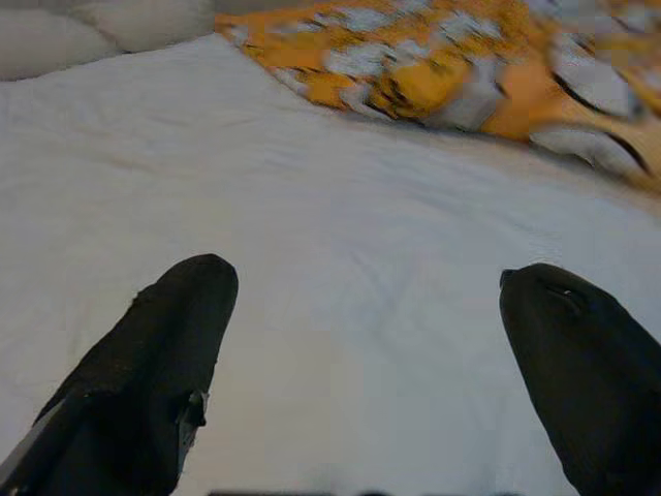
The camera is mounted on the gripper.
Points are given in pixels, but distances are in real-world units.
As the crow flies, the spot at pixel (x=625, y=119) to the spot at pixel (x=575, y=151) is 0.049 m.
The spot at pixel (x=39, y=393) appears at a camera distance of 0.300 m.
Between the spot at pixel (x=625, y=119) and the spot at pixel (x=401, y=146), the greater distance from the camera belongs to the spot at pixel (x=401, y=146).
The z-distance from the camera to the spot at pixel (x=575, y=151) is 0.432 m.
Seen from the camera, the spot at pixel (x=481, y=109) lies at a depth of 0.486 m.
